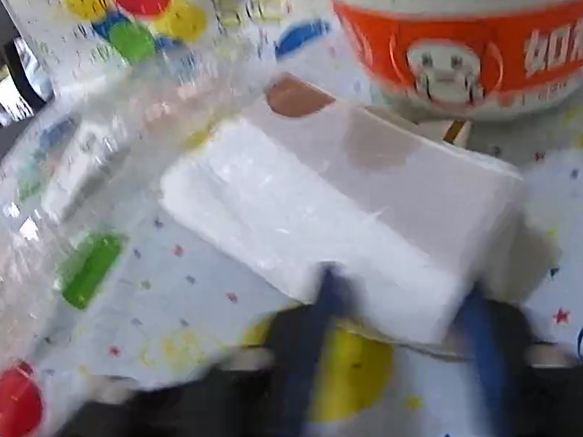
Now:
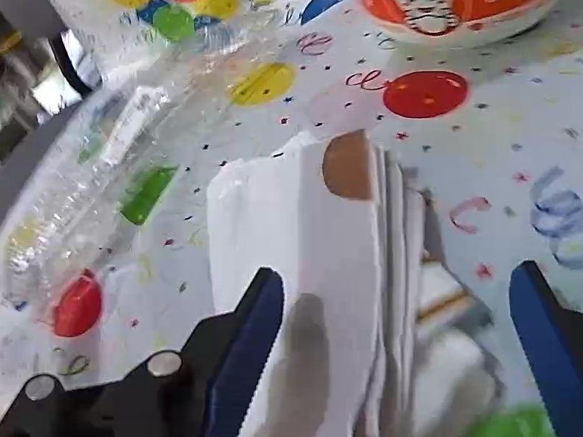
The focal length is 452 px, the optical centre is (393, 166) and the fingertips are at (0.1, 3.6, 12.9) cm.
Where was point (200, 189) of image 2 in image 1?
[151, 285]
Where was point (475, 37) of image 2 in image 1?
[502, 112]
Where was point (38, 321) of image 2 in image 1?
out of view
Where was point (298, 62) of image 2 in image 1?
[272, 120]
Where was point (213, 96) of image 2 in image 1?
[170, 149]
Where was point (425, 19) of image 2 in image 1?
[442, 87]
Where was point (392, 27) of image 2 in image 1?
[393, 85]
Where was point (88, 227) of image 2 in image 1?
[26, 298]
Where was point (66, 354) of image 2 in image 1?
out of view
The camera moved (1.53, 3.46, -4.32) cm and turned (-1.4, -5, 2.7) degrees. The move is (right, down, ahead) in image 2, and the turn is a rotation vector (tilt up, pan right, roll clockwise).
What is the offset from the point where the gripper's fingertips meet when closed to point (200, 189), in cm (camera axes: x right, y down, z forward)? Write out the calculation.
Same point in image 1: (151, 285)
Lens distortion: too large to triangulate
Estimated depth: about 20.4 cm
Right of the camera: about -9.3 cm
Down from the camera: about 1.1 cm
Offset = (right, down, depth) - fingertips = (-9.3, 1.1, 20.4) - (0.1, 3.6, 12.9) = (-9.4, -2.5, 7.5) cm
Between the fingers? no
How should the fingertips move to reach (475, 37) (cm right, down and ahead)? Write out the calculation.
Same point in image 1: (502, 112)
Lens distortion: small
Corrected for the turn = (502, 112) rotated by (1.4, 5, -2.7) degrees = (542, 93)
Disparity in x = 542 - 475 = 67 px
Pixels from centre = 542 - 393 = 149 px
Depth = (focal length * move right - pixels from centre * move ahead) / disparity = (452 * 1.53 - 149 * (-4.32)) / 67 = (691.56 - (-643.68)) / 67 = 1335.24 / 67 = 19.9 cm
Right of the camera: about 3.8 cm
Down from the camera: about -5.9 cm
Offset = (right, down, depth) - fingertips = (3.8, -5.9, 19.9) - (0.1, 3.6, 12.9) = (3.7, -9.5, 7.0) cm
Between the fingers? no
